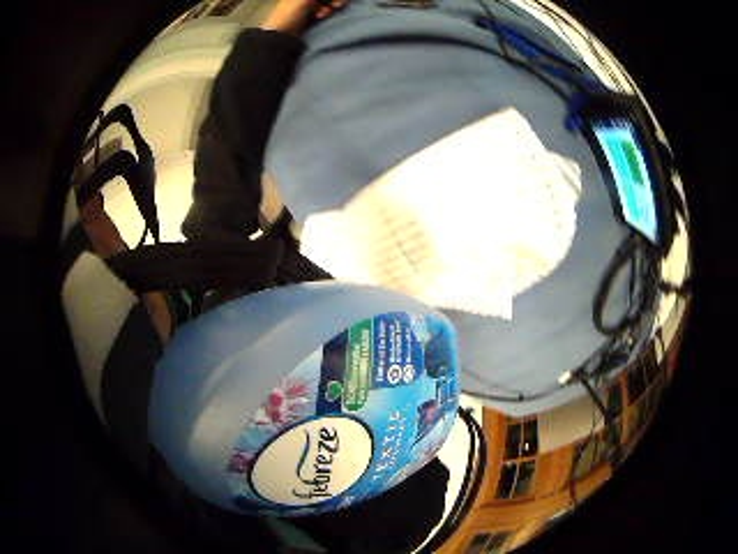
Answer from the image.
Give me the depth of the spot at pixel (471, 234). (Unit: millimetres) Return JSON.
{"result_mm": 140}

dist the spot at pixel (490, 231) to the spot at pixel (487, 128)? (Unit: millimetres) Return JSON.
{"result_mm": 85}

Is the spot at pixel (487, 128) less than 200 mm away from where the picture was taken? Return JSON.
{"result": true}

From this vantage point, how far off is the spot at pixel (490, 231)? (Unit: millimetres) Return JSON.
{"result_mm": 133}

